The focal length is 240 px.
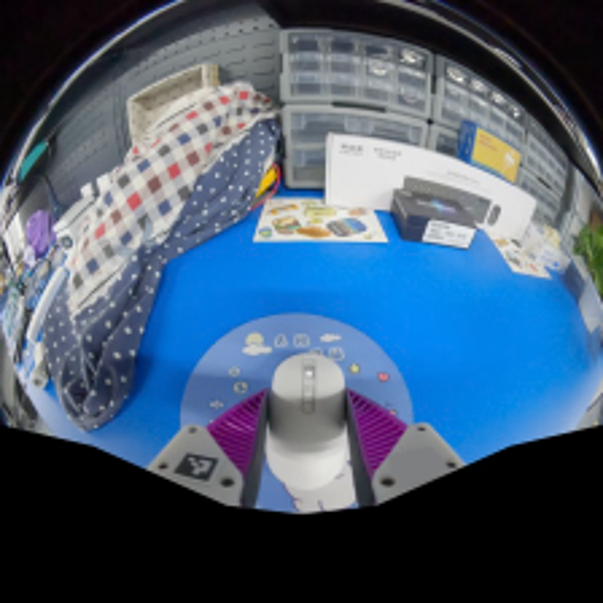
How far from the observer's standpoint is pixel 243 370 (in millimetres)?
216

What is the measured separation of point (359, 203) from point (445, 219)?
162 mm

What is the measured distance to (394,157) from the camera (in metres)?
0.324

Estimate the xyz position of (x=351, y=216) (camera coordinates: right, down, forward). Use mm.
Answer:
(87, -148, 391)

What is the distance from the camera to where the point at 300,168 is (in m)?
0.416

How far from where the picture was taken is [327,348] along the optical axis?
0.752 ft

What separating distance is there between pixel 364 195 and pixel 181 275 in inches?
13.24

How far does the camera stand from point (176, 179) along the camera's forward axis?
26.8cm

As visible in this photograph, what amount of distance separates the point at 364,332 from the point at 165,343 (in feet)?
0.741

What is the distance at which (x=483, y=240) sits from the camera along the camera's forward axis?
0.370 metres

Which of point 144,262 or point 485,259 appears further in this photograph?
point 485,259

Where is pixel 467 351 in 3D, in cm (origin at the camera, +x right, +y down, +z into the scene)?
(19.4, 6.0, 22.2)

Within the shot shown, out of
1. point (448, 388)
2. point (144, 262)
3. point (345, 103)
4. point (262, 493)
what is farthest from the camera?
point (345, 103)

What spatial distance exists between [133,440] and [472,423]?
1.152ft

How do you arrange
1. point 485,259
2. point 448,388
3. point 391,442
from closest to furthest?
point 391,442 → point 448,388 → point 485,259

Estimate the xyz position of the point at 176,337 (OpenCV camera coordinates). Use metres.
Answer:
(-0.145, 0.043, 0.242)

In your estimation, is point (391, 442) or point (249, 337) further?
point (249, 337)

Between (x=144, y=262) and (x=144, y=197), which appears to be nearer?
(x=144, y=197)

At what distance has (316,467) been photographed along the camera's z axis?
0.129 metres

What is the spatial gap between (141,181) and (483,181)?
0.585 metres

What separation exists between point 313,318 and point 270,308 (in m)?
0.052

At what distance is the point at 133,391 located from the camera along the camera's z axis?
0.195 meters

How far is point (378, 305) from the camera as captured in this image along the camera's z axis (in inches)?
10.57
